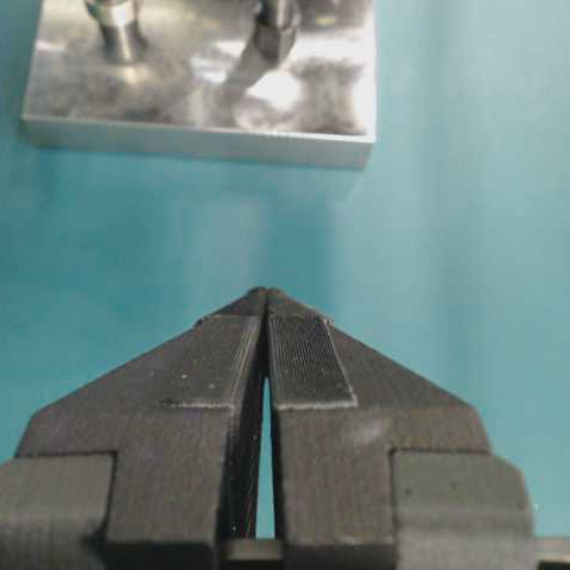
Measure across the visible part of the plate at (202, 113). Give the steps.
True span ≈ 14.9 cm
Edges: (29, 83), (375, 83)
Span in the image = 375 - 29 = 346 px
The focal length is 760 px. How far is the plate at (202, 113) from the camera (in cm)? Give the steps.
Depth = focal length × true span / span in the image = 760 × 14.9 / 346 = 32.7 cm
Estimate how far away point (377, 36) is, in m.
0.36
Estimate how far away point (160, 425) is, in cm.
8.2
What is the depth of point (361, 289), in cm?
31.5
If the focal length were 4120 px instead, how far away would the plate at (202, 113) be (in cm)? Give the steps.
Depth = focal length × true span / span in the image = 4120 × 14.9 / 346 = 177.4 cm
